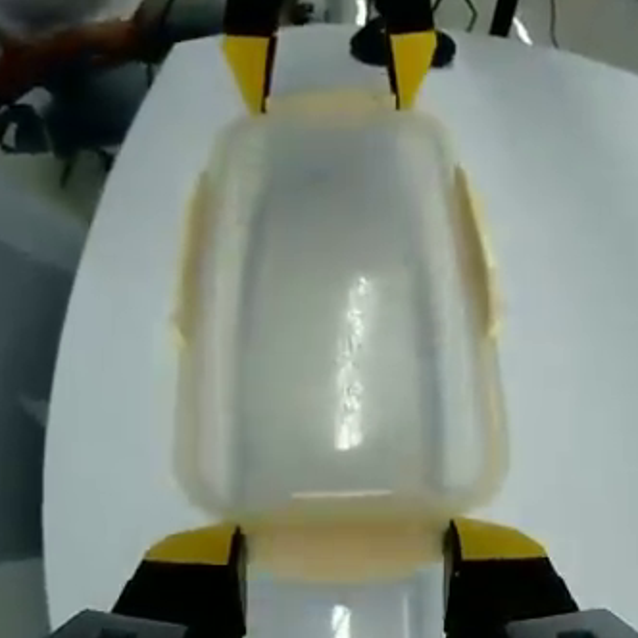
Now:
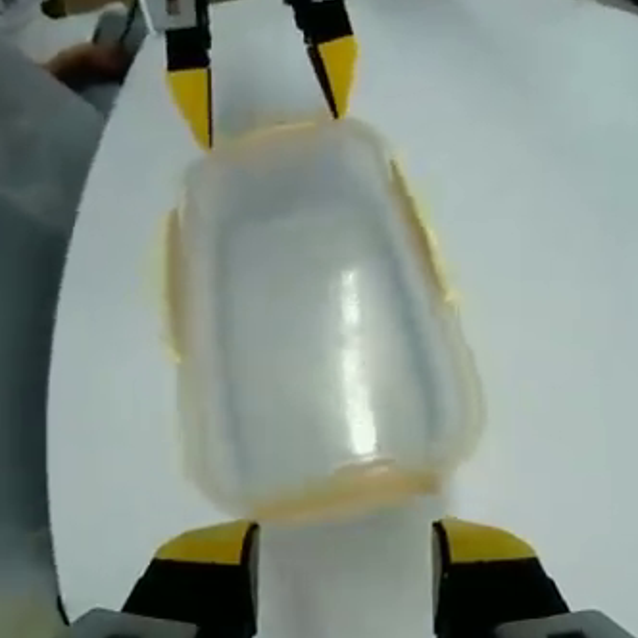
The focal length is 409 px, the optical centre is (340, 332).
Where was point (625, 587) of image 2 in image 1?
out of view
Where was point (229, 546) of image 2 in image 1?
on the gripper
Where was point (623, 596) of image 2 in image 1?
out of view
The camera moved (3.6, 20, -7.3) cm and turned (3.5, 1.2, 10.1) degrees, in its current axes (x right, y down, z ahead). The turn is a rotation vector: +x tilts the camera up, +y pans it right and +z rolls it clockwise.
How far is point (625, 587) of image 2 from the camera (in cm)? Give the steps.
Match in image 1: out of view, so can't triangulate
Depth by eye ≈ 15.6 cm
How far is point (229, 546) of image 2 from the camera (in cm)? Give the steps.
Match in image 1: it moves with the camera, so can't triangulate
Depth by eye ≈ 8.7 cm
